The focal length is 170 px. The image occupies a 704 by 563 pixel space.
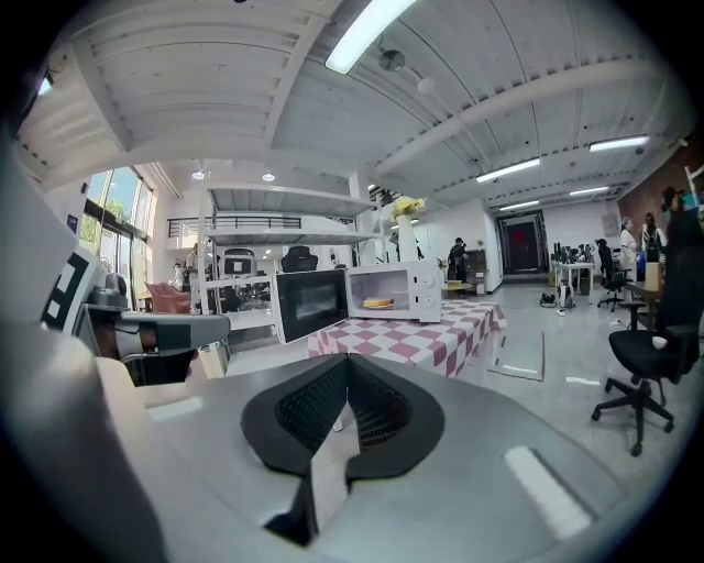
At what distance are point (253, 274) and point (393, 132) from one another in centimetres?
255.4

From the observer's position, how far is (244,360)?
1532 mm

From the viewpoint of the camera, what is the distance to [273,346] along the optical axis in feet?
6.358

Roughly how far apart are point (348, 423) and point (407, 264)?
98.8 centimetres

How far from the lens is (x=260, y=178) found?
288.1 centimetres

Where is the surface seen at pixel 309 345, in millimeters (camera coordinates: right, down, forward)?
(-224, 380, 838)

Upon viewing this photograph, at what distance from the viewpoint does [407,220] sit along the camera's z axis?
780 mm

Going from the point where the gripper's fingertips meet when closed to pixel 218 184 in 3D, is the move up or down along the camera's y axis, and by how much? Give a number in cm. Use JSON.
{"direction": "up", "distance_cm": 84.8}

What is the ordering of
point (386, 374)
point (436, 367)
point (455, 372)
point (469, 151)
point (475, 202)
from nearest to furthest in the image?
point (386, 374) < point (436, 367) < point (455, 372) < point (469, 151) < point (475, 202)

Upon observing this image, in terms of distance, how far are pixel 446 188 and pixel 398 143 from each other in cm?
211.8

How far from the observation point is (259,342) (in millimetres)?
1951

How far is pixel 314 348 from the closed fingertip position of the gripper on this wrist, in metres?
0.810

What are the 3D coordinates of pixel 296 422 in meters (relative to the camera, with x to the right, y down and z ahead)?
(-0.026, 0.069, 0.060)

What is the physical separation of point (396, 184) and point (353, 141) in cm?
136.5

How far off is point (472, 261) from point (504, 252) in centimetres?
196.6

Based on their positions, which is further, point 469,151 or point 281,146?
point 469,151

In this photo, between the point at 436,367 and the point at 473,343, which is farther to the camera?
the point at 473,343

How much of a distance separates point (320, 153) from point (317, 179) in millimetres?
1255

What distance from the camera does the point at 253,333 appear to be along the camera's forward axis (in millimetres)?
2035

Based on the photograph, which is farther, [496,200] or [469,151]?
[496,200]

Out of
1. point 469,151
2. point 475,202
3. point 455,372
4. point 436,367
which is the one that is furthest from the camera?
point 475,202

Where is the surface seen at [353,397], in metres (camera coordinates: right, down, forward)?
(0.001, 0.081, 0.096)

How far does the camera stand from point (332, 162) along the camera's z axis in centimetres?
228.7

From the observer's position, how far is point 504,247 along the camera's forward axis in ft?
14.923

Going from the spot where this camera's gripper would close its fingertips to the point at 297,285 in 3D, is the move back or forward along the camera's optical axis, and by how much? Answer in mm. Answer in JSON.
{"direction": "forward", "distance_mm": 474}

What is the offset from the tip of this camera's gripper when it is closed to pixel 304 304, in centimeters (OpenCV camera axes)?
(-16.9, 5.5, 49.5)

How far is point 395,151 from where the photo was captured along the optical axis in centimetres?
232.6
